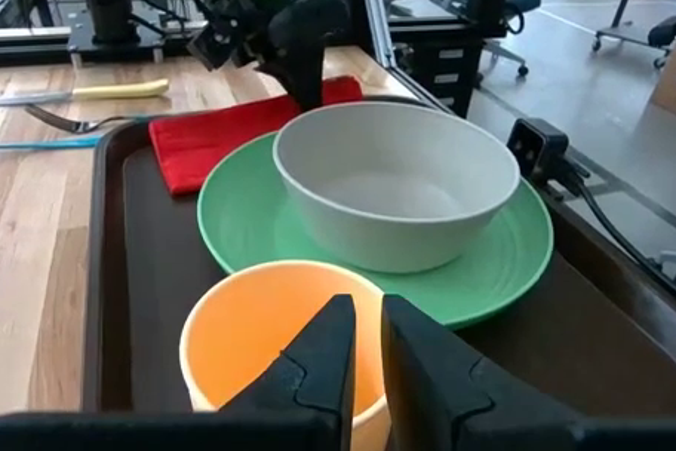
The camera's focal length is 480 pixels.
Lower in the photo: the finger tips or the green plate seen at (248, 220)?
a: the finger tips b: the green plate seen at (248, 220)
a
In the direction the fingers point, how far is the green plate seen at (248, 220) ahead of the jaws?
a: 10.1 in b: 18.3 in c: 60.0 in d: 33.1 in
a
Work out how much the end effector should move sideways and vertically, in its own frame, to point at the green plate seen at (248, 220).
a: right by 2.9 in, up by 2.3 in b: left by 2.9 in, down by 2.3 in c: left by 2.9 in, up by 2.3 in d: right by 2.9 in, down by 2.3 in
b
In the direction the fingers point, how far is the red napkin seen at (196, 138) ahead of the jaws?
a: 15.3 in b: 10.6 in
a
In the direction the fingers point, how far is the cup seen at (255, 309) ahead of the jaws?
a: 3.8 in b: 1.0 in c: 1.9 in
a
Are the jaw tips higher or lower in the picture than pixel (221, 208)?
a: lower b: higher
a
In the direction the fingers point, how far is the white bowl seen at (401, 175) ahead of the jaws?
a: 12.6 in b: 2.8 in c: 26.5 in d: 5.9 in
a
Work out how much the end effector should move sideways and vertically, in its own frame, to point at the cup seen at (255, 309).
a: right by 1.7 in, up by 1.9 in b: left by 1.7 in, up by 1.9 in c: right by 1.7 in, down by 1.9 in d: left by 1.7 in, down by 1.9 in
d
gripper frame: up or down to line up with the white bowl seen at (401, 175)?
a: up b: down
b
